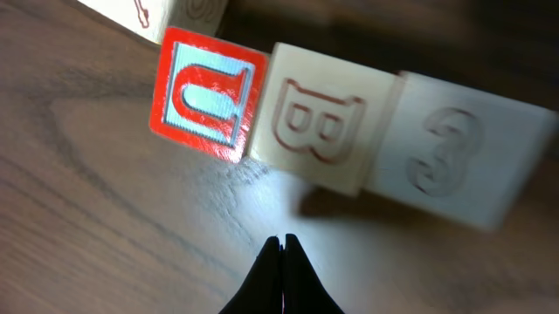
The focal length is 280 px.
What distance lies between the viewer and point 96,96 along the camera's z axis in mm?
119

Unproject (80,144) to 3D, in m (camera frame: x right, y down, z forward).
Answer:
(-0.089, -0.005, 0.128)

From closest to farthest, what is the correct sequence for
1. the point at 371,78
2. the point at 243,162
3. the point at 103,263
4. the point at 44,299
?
the point at 371,78
the point at 243,162
the point at 103,263
the point at 44,299

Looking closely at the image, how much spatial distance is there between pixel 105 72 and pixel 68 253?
0.329ft

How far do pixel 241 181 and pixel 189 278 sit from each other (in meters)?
0.057

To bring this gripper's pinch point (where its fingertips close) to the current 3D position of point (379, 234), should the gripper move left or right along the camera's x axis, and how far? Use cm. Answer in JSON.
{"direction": "right", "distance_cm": 3.7}

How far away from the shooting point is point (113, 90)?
0.116m

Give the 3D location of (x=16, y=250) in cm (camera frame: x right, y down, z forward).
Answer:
(-14.8, 5.4, 16.0)

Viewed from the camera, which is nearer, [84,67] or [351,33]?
[351,33]

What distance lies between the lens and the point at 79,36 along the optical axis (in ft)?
0.375

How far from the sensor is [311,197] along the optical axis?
0.106m

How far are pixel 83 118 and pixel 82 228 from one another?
2.26 inches

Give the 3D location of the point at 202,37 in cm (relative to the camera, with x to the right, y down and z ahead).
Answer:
(-1.9, -3.0, 7.0)

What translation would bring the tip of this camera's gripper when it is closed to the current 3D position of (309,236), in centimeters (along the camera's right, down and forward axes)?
(1.3, -0.4, 1.5)

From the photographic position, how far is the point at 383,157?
6.6 cm

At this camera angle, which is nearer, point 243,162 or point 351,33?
point 351,33

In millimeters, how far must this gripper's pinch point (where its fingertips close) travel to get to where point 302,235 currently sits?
19

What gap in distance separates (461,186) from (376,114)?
2.5 cm

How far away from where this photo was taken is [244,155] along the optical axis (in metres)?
0.075

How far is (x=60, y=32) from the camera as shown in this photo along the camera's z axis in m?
0.116

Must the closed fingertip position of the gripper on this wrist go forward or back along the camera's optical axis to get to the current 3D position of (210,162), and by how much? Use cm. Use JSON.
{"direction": "forward", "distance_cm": 1.8}

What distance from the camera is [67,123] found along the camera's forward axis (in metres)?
0.127

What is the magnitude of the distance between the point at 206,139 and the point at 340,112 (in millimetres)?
36

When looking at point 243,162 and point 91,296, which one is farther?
point 91,296

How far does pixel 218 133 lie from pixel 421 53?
0.064 meters

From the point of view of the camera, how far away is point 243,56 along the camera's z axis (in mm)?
69

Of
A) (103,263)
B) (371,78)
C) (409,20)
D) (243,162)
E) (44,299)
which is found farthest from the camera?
(44,299)
